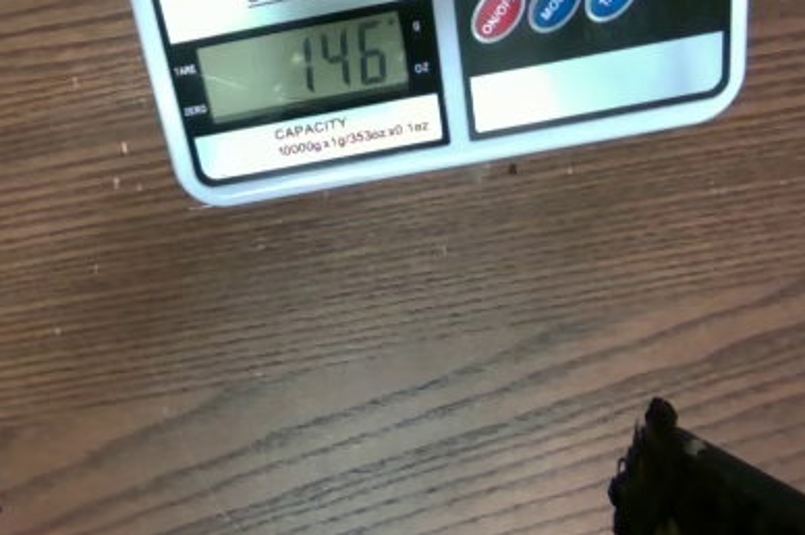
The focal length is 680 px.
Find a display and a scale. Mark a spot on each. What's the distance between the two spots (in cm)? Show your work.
Display: pixel (326, 61), depth ≈ 17.3 cm
Scale: pixel (428, 7), depth ≈ 16.8 cm
Difference across the image ≈ 2.8 cm
Depth difference = 17.3 - 16.8 = 0.5 cm
Distance = √(difference across the image² + depth difference²) = √(2.8² + 0.5²) = 2.8 cm
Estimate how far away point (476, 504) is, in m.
0.220
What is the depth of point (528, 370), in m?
0.210
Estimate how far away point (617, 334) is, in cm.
20.7
